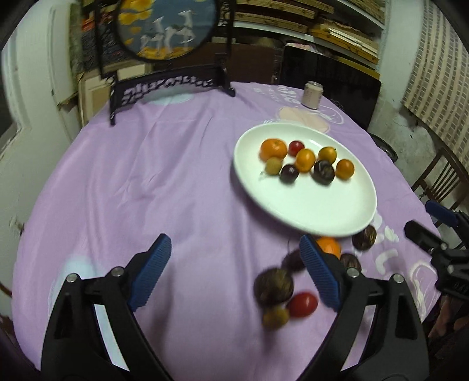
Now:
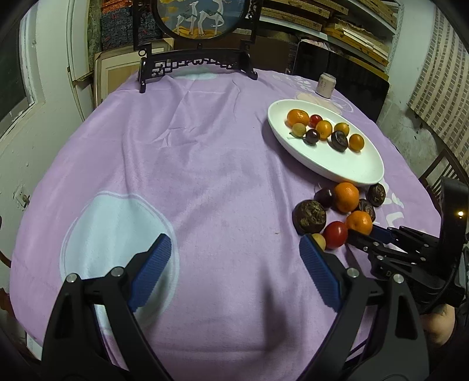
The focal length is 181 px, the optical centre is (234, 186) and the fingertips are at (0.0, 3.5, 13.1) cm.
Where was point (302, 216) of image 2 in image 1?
[263, 289]
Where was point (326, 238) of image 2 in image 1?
[291, 310]
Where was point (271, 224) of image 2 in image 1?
[228, 298]
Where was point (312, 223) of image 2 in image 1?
[274, 297]
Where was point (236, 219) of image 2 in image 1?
[190, 293]
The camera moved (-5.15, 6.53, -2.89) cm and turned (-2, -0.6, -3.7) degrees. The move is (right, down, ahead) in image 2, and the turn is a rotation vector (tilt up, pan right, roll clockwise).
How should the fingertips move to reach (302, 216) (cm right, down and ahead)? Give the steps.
Match in image 1: (263, 289)
Lens distortion: too large to triangulate
Depth ≈ 18.5 cm
Right of the camera ≈ 7.5 cm
Down from the camera ≈ 3.3 cm
Offset = (right, down, depth) - fingertips = (7.5, 3.3, 18.5) - (0.0, 3.5, 13.1) = (7.5, -0.2, 5.4) cm
Between the fingers? no
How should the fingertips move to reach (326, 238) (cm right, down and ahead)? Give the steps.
Match in image 1: (291, 310)
Lens distortion: too large to triangulate
Depth ≈ 17.4 cm
Right of the camera ≈ 10.1 cm
Down from the camera ≈ 5.8 cm
Offset = (right, down, depth) - fingertips = (10.1, 5.8, 17.4) - (0.0, 3.5, 13.1) = (10.1, 2.3, 4.3) cm
Between the fingers? no
